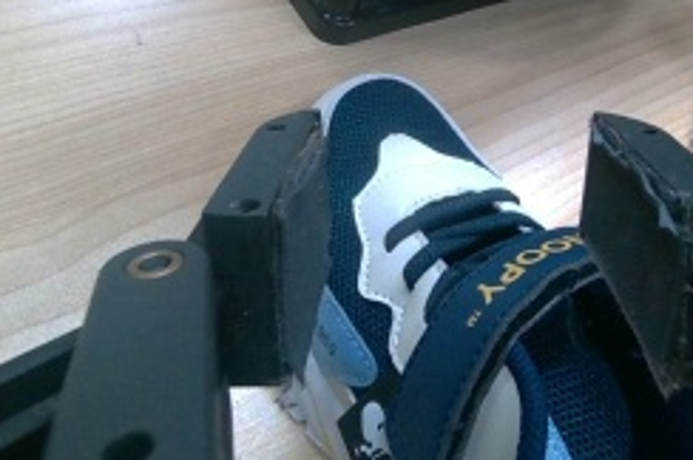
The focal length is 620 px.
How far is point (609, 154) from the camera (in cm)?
9.9
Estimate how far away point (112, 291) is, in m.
0.07
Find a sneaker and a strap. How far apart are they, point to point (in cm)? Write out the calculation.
Sneaker: at (472, 393), depth ~ 12.3 cm
Strap: at (541, 268), depth ~ 13.5 cm
Difference in the image plane ~ 2.8 cm
Depth difference = 13.5 - 12.3 = 1.2 cm
Total distance = sqrt(difference in the image plane**2 + depth difference**2) = sqrt(2.8**2 + 1.2**2) = 3.0 cm
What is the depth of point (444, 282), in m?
0.15
